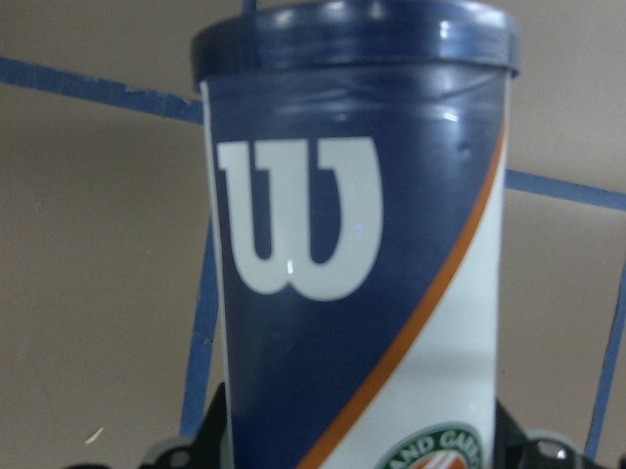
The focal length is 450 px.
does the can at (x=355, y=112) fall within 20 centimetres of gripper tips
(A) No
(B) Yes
B
